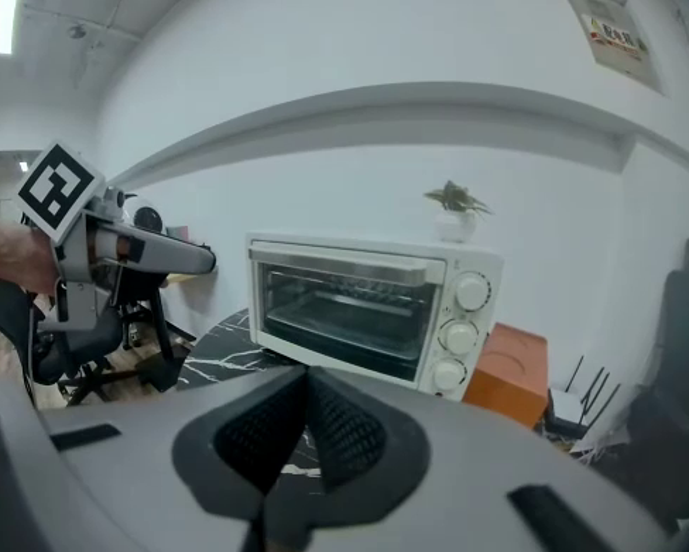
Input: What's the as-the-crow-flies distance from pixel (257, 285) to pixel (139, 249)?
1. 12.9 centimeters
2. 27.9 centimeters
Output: 2
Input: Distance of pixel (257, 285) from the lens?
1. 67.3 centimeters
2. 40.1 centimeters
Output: 2
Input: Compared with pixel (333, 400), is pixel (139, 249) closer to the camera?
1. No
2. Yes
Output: 1
